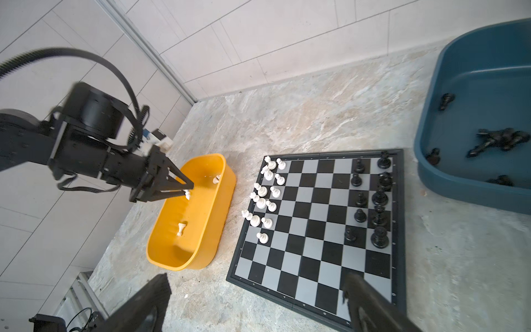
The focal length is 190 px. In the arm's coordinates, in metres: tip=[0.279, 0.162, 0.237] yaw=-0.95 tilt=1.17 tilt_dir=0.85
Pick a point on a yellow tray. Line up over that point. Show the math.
Yellow tray: pixel (176, 253)
Going straight down, the gripper lands at: (330, 310)
Offset right in the image ≈ -0.333 m
Offset up in the image ≈ 0.121 m
Image right, in the arm's axes = (cos(yaw), sin(yaw)) = (cos(-0.95), sin(-0.95)) = (0.582, -0.813)
Image up, in the arm's axes = (-sin(yaw), cos(yaw)) = (0.813, 0.582)
Move = offset right × image right + offset up × image up = -0.333 × (0.582, -0.813) + 0.121 × (0.813, 0.582) = (-0.095, 0.341) m
New position = tip + move = (0.279, 0.162) + (-0.095, 0.341) = (0.184, 0.503) m
Distance to move = √((-0.095)² + 0.341²) = 0.354 m
Lined up before the move (within 0.02 m)? 0.354 ≥ 0.02, so no
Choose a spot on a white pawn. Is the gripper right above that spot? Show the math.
White pawn: pixel (262, 236)
Going straight down, the gripper lands at: (330, 310)
Offset right in the image ≈ -0.085 m
Offset up in the image ≈ 0.100 m
Image right, in the arm's axes = (cos(yaw), sin(yaw)) = (cos(-0.95), sin(-0.95)) = (0.582, -0.813)
Image up, in the arm's axes = (-sin(yaw), cos(yaw)) = (0.813, 0.582)
Move = offset right × image right + offset up × image up = -0.085 × (0.582, -0.813) + 0.100 × (0.813, 0.582) = (0.032, 0.127) m
New position = tip + move = (0.279, 0.162) + (0.032, 0.127) = (0.311, 0.289) m
Distance to move = √(0.032² + 0.127²) = 0.131 m
Lined up (within 0.02 m)? 0.131 ≥ 0.02, so no
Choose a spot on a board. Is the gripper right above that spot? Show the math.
Board: pixel (294, 270)
Going straight down, the gripper lands at: (330, 310)
Offset right in the image ≈ -0.042 m
Offset up in the image ≈ 0.050 m
Image right, in the arm's axes = (cos(yaw), sin(yaw)) = (cos(-0.95), sin(-0.95)) = (0.582, -0.813)
Image up, in the arm's axes = (-sin(yaw), cos(yaw)) = (0.813, 0.582)
Move = offset right × image right + offset up × image up = -0.042 × (0.582, -0.813) + 0.050 × (0.813, 0.582) = (0.016, 0.063) m
New position = tip + move = (0.279, 0.162) + (0.016, 0.063) = (0.295, 0.225) m
Distance to move = √(0.016² + 0.063²) = 0.065 m
Lined up (within 0.02 m)? 0.065 ≥ 0.02, so no
